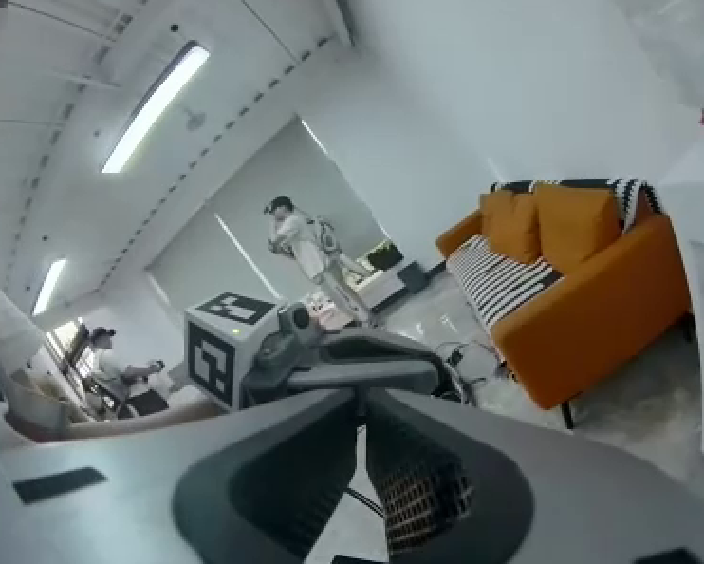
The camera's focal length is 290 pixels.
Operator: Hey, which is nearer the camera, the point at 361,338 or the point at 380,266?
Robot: It's the point at 361,338.
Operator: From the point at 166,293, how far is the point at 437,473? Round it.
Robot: Just about 4.5 m.
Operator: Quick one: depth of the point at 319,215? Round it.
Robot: It's about 3.1 m away.
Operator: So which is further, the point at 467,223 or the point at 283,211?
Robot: the point at 283,211
